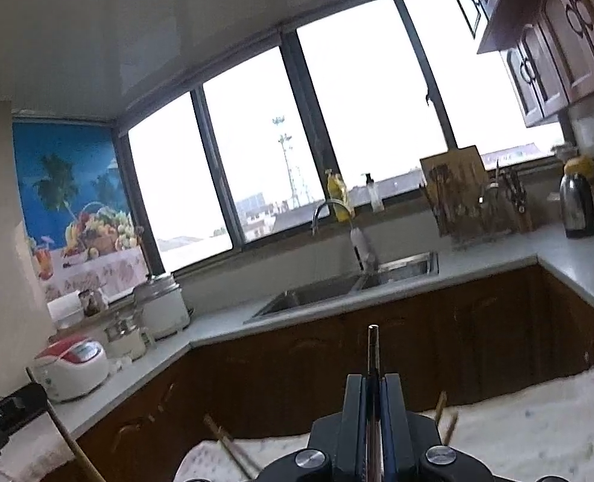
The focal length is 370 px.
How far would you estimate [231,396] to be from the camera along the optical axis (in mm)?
1469

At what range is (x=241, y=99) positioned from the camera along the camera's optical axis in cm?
207.3

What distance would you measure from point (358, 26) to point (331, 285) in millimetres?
1410

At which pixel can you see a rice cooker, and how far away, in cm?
[72,361], 115.5 cm

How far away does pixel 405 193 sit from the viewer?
5.621 feet

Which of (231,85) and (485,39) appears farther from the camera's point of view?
(231,85)

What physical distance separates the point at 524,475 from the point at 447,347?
873mm

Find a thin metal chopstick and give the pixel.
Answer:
[373, 352]

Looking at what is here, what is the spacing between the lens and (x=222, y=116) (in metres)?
2.125

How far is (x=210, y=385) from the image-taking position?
1.505 m

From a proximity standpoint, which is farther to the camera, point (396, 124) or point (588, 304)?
point (396, 124)

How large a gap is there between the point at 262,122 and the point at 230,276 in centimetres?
88.7

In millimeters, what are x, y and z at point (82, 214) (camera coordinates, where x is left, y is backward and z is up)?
(1267, -1917, 189)

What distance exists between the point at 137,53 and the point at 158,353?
1.495 m

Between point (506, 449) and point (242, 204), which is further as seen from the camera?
point (242, 204)

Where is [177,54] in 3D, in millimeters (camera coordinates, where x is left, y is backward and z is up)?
(714, -1843, 1059)

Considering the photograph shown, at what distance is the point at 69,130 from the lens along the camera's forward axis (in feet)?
6.270

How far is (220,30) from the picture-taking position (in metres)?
1.760

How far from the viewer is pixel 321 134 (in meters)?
1.924
